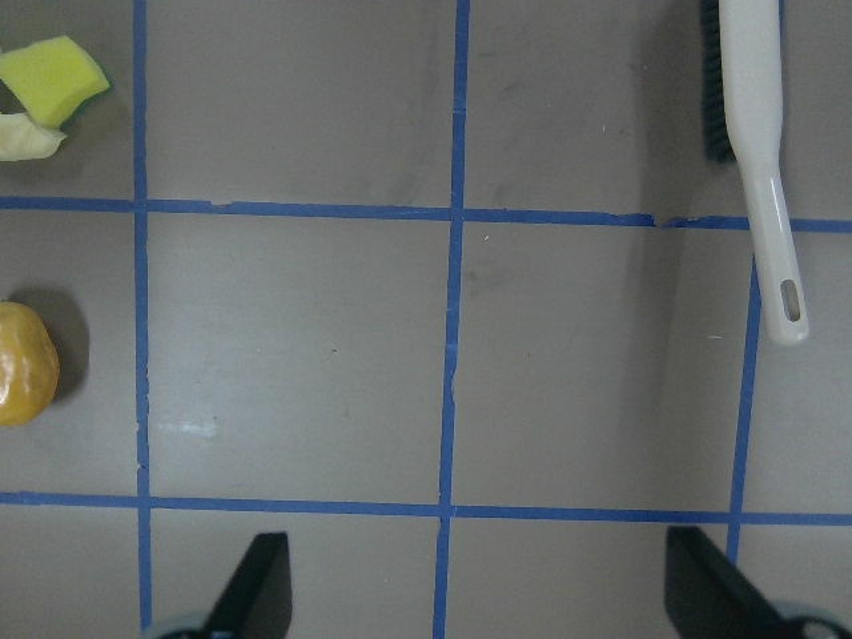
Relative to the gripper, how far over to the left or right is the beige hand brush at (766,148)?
217 millimeters to the right

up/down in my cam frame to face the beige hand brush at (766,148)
up

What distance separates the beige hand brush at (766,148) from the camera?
419 millimeters

